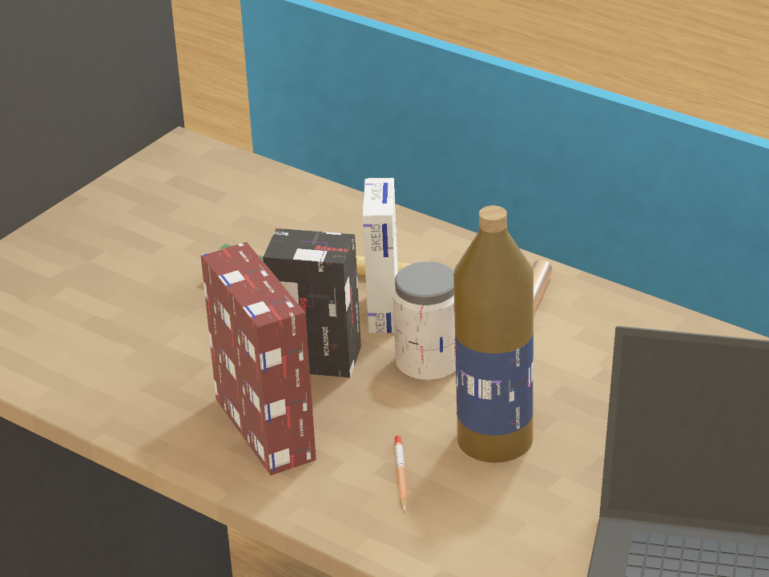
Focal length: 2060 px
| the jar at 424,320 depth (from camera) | 244 cm |
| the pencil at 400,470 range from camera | 234 cm |
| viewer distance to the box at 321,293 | 244 cm |
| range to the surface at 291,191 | 287 cm |
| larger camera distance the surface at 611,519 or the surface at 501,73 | The surface at 501,73 |
